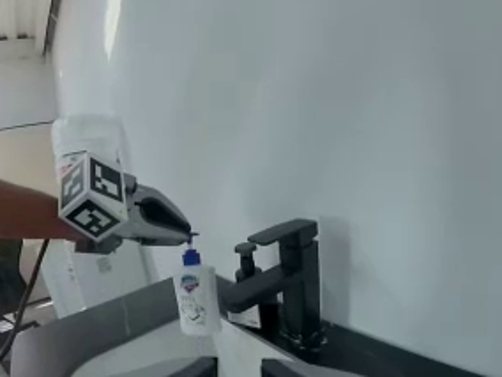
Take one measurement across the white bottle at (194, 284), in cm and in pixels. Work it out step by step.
Actual size ≈ 14.4 cm
Edges: (190, 248), (201, 334)
Apparent size = √((201 − 190)² + (334 − 248)²) = 87 px
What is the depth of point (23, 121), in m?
2.349
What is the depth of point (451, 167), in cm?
24.5
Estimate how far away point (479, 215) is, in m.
0.232
